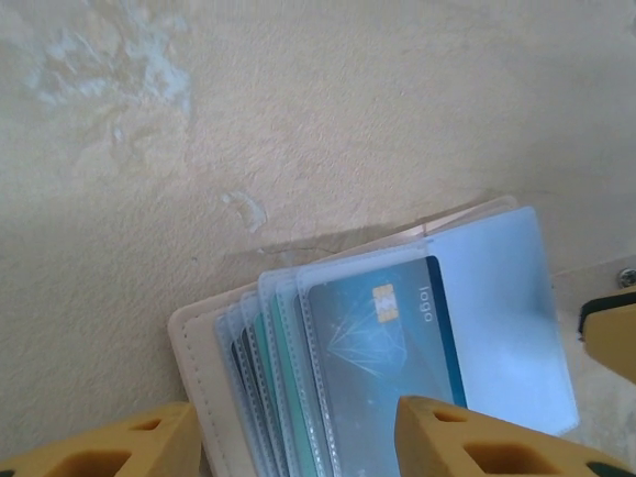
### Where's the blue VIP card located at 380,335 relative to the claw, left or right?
Right

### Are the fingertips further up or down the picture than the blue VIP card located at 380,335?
Down

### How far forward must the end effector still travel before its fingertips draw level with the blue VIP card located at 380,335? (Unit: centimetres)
3.8 cm

